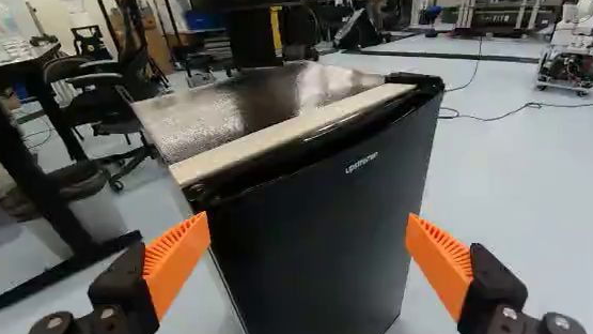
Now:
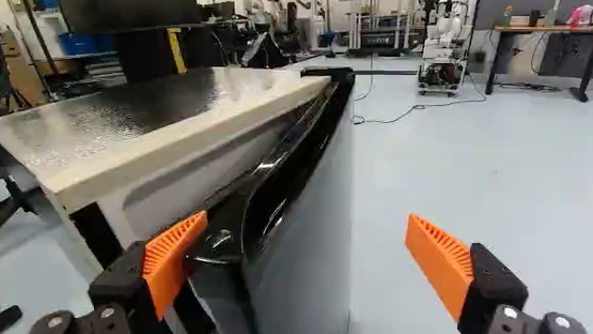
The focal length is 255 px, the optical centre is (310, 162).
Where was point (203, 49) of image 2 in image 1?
[299, 28]
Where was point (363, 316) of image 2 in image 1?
[414, 321]
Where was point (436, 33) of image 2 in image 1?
[574, 15]
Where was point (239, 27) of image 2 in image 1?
[337, 3]
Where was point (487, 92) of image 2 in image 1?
out of view
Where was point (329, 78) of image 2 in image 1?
[414, 87]
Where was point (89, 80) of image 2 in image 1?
[204, 53]
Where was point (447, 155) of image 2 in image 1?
[557, 170]
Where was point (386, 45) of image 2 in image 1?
[504, 24]
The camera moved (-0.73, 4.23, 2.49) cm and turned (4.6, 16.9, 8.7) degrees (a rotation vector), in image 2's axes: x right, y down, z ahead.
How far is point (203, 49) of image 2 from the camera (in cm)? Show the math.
Match in image 1: (299, 28)
Lens distortion: small
With the camera's turn undone = (299, 28) rotated by (-4.6, -16.9, -8.7) degrees = (203, 54)
Parallax in y = 54 - 49 = 5 px, too small to triangulate
Depth by eye: about 418.7 cm
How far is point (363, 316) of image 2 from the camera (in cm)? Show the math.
Match in image 1: (414, 321)
Lens distortion: small
With the camera's turn undone = (414, 321) rotated by (-4.6, -16.9, -8.7) degrees = (360, 324)
Parallax in y = 324 - 316 = 8 px, too small to triangulate
Depth by eye: about 86.8 cm
